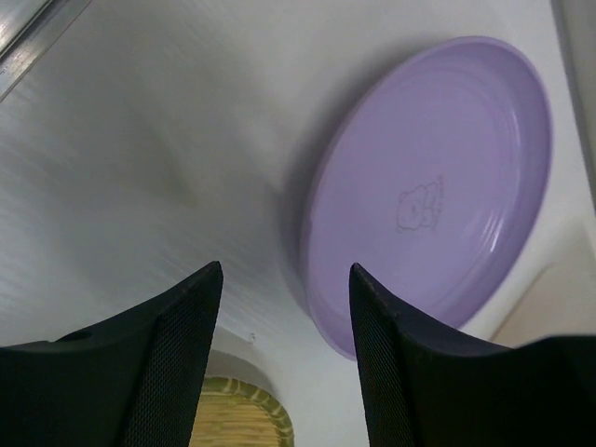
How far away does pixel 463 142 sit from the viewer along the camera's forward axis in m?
0.24

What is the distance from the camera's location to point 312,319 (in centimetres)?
20.8

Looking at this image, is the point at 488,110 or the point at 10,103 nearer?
the point at 10,103

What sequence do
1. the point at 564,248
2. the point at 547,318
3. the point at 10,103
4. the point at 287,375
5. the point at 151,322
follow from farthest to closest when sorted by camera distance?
the point at 564,248
the point at 547,318
the point at 287,375
the point at 10,103
the point at 151,322

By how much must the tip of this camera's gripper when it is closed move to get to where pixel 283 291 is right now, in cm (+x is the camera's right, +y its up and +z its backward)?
(-0.2, -2.0, -5.9)

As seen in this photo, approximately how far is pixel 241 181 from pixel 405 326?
4.38 inches

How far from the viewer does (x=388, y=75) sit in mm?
180

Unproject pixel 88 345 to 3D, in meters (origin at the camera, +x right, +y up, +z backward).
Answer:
(-0.038, -0.022, -0.066)

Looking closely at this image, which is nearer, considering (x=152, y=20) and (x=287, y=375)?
(x=152, y=20)

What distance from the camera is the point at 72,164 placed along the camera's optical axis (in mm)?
136

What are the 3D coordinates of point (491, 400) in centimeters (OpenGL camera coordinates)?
(2.4, -2.2, -4.5)

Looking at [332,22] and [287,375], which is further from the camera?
[287,375]

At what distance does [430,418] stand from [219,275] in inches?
3.90

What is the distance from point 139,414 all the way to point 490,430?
65 millimetres

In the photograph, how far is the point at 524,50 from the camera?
0.23 m

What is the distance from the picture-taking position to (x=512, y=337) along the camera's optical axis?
0.34 m

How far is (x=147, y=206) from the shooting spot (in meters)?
0.15

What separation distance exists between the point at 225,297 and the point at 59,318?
7.4 centimetres

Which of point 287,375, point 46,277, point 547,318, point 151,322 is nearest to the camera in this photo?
point 151,322

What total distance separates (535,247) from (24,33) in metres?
0.39

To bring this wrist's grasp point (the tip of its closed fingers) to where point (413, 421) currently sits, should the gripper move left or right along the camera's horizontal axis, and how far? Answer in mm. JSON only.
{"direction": "right", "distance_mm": 27}

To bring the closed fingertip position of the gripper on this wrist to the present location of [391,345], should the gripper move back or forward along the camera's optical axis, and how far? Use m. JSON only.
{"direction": "back", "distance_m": 0.070}

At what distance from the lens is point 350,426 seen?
29.1 centimetres

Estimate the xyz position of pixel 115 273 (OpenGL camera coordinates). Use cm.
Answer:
(-7.9, -2.0, -15.9)

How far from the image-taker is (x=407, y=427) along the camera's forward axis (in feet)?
0.23

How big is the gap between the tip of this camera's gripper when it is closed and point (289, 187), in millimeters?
51

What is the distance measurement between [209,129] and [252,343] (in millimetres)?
122
